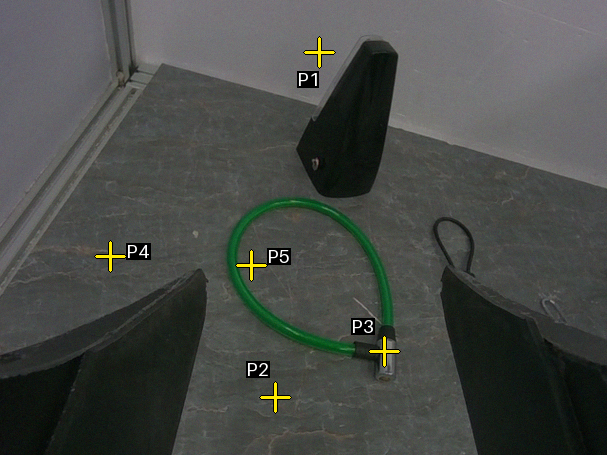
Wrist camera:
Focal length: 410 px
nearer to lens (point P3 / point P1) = point P3
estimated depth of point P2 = 39 cm
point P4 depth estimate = 45 cm
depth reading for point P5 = 48 cm
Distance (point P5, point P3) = 18 cm
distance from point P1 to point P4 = 44 cm
